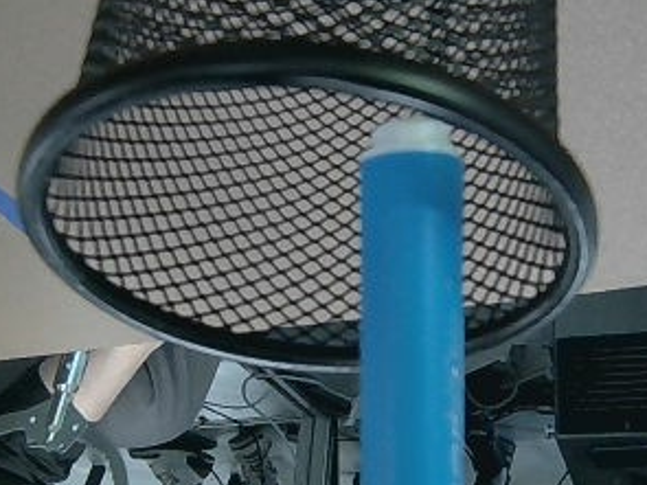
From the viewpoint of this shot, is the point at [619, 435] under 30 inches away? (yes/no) No
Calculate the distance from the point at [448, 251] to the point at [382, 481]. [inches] 1.2
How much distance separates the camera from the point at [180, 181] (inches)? 7.3
